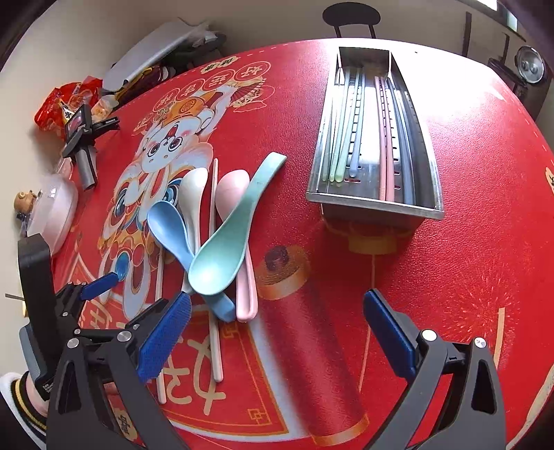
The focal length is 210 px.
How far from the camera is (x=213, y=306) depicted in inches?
6.12

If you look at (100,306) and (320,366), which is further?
(100,306)

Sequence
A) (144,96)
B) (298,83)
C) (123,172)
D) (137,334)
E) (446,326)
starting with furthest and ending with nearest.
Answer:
1. (144,96)
2. (123,172)
3. (298,83)
4. (446,326)
5. (137,334)

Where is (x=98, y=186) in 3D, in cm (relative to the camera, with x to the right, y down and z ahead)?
(-37.7, -9.3, 33.1)

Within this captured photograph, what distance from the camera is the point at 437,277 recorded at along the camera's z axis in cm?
13.0

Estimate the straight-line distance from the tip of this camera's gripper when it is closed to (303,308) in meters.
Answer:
0.038

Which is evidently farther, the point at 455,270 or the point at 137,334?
the point at 455,270

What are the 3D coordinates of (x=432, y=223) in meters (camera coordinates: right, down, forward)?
(0.134, -0.006, 0.146)

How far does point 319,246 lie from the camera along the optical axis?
0.549 feet

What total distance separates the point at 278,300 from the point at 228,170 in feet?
0.488

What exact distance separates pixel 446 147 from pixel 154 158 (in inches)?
15.64

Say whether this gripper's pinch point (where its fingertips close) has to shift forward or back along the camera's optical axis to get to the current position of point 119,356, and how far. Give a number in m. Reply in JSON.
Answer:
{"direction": "back", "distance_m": 0.079}

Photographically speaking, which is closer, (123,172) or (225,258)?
(225,258)

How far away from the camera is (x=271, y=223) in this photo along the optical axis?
18.7 centimetres

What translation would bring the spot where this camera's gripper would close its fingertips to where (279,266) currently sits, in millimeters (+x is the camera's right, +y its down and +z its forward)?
(2, -7, 41)

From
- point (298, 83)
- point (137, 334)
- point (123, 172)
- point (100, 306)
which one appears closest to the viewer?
point (137, 334)

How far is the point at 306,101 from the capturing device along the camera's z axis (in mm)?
239

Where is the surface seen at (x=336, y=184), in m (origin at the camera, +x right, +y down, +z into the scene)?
(0.054, -0.041, 0.182)

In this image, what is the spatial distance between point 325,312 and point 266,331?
0.048 meters

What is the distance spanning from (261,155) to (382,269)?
164 millimetres

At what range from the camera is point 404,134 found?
0.182m

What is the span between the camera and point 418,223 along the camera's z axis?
0.446 feet

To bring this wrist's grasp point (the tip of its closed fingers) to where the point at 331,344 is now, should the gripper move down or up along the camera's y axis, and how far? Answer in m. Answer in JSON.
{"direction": "down", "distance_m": 0.047}

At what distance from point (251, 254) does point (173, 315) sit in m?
0.100

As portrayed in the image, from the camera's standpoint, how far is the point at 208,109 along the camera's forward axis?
295 mm

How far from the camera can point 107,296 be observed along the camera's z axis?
21.4cm

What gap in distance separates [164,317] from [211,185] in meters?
0.169
